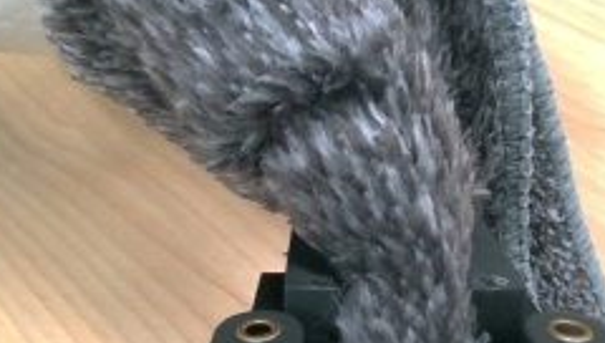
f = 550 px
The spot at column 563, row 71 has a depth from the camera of 24.9 centimetres.
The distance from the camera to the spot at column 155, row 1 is 8.0 centimetres.
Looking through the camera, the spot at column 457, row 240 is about 7.6 centimetres away.
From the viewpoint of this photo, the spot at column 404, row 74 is 7.7 centimetres away.
